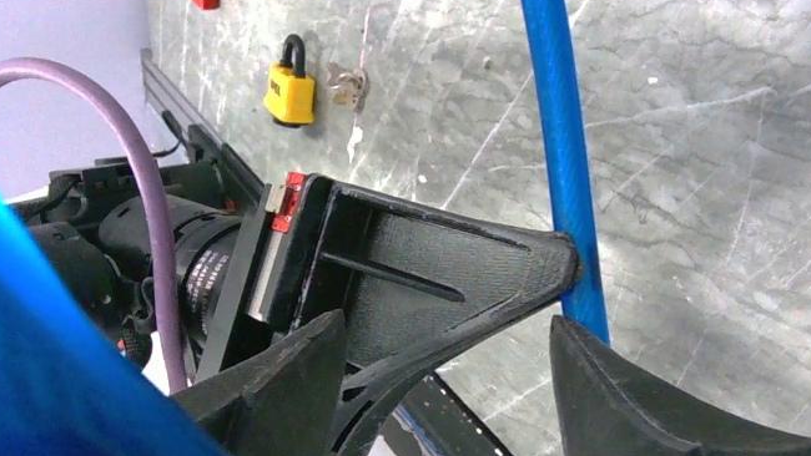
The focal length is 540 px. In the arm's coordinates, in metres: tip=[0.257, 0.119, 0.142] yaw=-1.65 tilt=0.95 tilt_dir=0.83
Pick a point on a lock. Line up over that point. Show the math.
Lock: pixel (291, 86)
Spot straight below the gripper: (490, 308)
Gap right in the picture ≈ -0.311 m
Gap up in the picture ≈ 0.052 m
Picture right, in the arm's axes = (cos(yaw), sin(yaw)) = (cos(-1.65), sin(-1.65)) = (-0.079, -0.997)
Picture up, in the arm's axes = (-sin(yaw), cos(yaw)) = (0.997, -0.079)
Move = gap right × picture right + gap up × picture up = -0.311 × (-0.079, -0.997) + 0.052 × (0.997, -0.079) = (0.076, 0.306) m
New position = tip + move = (0.257, 0.119) + (0.076, 0.306) = (0.333, 0.425) m
Length of the move = √(0.076² + 0.306²) = 0.315 m
Lined up already (within 0.02 m)? 0.315 ≥ 0.02, so no
